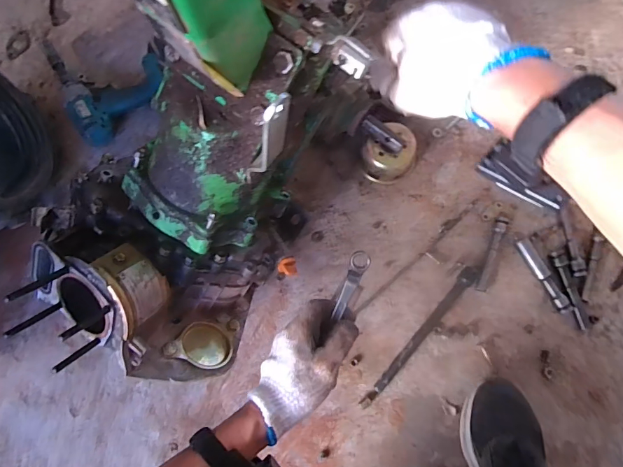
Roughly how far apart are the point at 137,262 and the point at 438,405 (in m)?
0.509

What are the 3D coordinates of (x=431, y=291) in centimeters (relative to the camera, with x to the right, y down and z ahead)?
(19.7, 9.7, 70.9)

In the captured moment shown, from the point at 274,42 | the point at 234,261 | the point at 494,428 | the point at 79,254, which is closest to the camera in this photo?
the point at 274,42

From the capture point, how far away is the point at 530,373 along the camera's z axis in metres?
0.690

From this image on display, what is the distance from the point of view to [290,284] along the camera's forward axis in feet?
2.318

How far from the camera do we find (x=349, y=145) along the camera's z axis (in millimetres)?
768

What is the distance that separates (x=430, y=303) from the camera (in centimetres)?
70.3

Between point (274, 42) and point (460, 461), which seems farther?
point (460, 461)

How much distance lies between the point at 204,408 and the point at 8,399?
12.63 inches

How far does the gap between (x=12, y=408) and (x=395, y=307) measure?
0.648 metres

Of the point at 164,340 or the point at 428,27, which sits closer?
the point at 428,27

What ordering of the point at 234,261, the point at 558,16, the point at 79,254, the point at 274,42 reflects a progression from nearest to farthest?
the point at 274,42
the point at 79,254
the point at 234,261
the point at 558,16

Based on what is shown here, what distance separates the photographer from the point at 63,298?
18.36 inches

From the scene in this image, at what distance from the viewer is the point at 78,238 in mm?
467

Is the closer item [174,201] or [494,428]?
[174,201]

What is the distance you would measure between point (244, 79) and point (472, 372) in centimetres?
57.2

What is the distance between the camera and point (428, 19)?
0.363m

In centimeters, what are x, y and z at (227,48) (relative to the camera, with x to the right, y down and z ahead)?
(-6.4, -14.1, 31.5)

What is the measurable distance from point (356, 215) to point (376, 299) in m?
0.150

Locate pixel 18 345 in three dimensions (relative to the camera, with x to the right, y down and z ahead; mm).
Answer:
(-486, 186, 639)

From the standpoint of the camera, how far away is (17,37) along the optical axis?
30.83 inches

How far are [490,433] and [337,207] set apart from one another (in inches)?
16.36

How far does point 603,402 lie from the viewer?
0.682m
